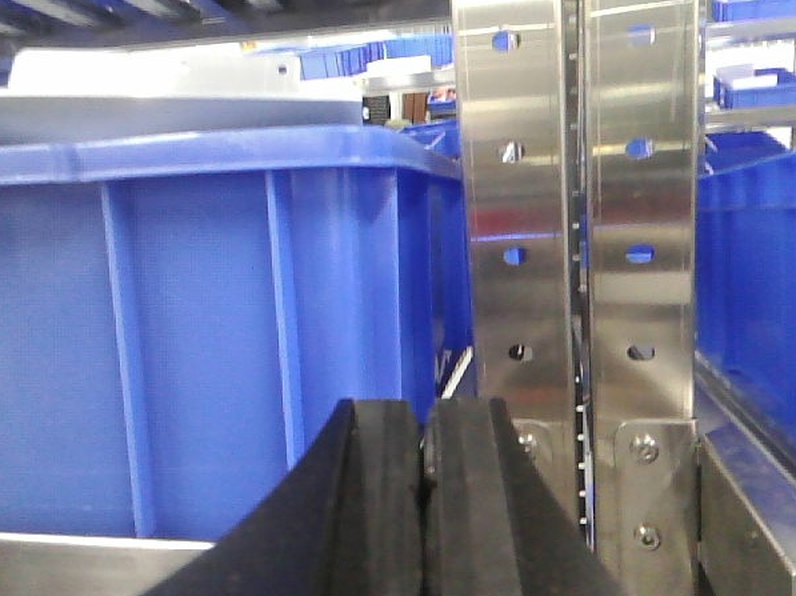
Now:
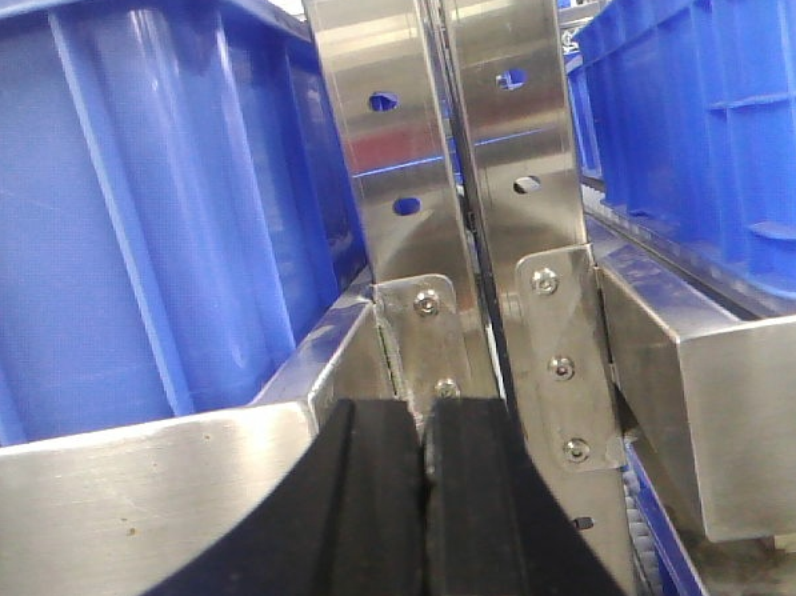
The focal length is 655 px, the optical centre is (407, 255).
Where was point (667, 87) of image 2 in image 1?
[785, 267]
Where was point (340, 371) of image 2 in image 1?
hidden
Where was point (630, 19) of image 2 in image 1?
[752, 189]
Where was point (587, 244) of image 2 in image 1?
[692, 420]
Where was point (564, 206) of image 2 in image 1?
[675, 378]
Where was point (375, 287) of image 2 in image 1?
hidden
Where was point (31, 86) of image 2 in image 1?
[234, 222]
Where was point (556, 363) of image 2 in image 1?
[643, 531]
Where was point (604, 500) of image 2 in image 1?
out of view
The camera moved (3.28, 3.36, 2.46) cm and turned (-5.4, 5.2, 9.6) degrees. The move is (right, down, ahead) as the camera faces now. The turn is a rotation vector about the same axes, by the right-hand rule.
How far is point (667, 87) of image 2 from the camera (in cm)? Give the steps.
In image 1: (785, 267)
Lens distortion: small
With the camera's turn undone = (785, 267) rotated by (5.4, -5.2, -9.6) degrees = (704, 150)
Disparity in y = 150 − 87 = 63 px
Pixels from centre = 150 − 255 = -105 px
Depth = (focal length × move down − pixels from centre × move ahead) / disparity = (655 × 3.36 − (-105) × 2.46) / 63 = (2200.8 − (-258.3)) / 63 = 2459.1 / 63 = 39.0 cm
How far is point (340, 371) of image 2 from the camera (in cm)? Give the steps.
In image 1: hidden, so can't triangulate
Depth ≈ 25.6 cm
